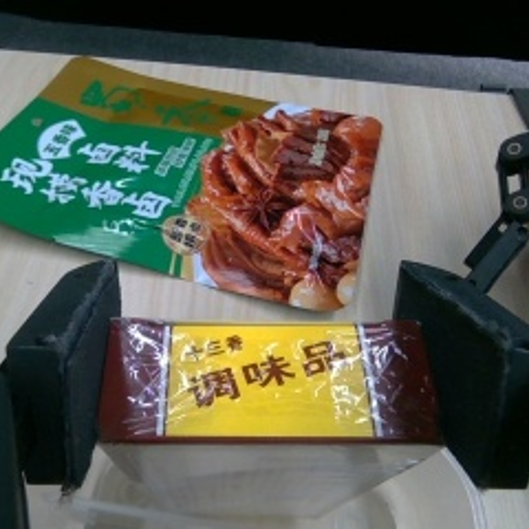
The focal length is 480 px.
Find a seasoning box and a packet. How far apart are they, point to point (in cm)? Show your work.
Seasoning box: pixel (265, 417), depth ≈ 8.2 cm
Packet: pixel (197, 181), depth ≈ 28.5 cm
Gap in the image plane ≈ 7.8 cm
Depth gap = 28.5 - 8.2 = 20.3 cm
Total distance = √(gap in the image plane² + depth gap²) = √(7.8² + 20.3²) = 21.7 cm
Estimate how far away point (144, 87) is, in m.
0.348
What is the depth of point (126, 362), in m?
0.085
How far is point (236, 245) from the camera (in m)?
0.257
